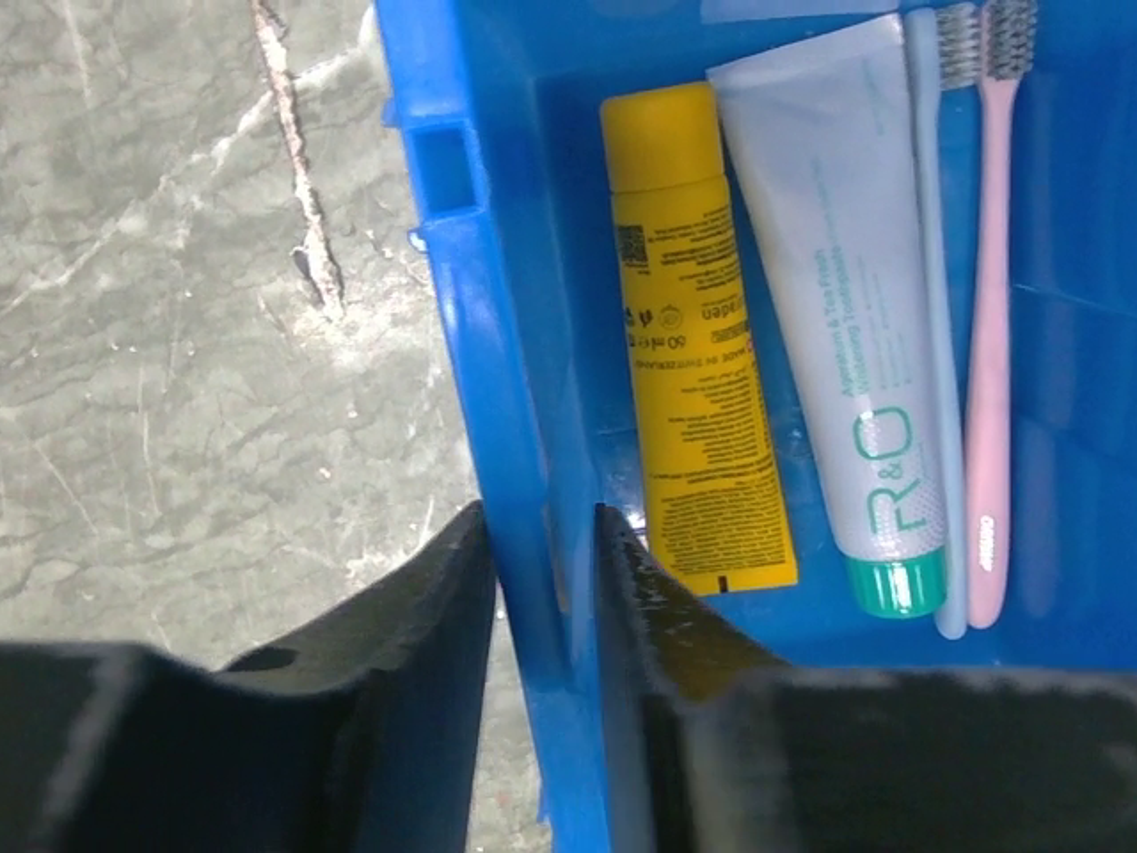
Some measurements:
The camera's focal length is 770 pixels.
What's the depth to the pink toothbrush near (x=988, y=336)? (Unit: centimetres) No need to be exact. It's roughly 21 centimetres from the lens.
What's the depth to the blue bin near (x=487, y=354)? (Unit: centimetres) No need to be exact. It's roughly 12 centimetres from the lens.
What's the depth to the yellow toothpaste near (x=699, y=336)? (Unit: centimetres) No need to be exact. It's roughly 20 centimetres from the lens.
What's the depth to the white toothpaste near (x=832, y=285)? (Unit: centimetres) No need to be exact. It's roughly 20 centimetres from the lens.
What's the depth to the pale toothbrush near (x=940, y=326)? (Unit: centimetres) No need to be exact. It's roughly 21 centimetres from the lens.
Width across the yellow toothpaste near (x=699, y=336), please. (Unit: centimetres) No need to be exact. Looks like 3 centimetres.
